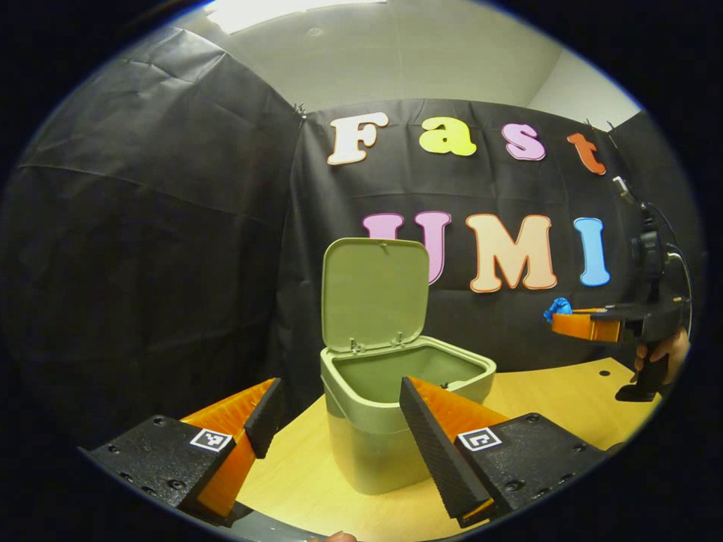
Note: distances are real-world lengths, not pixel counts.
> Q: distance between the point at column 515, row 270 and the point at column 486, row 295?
14.2 cm
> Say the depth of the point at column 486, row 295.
73.1 cm
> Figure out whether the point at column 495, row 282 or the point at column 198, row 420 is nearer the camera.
the point at column 198, row 420
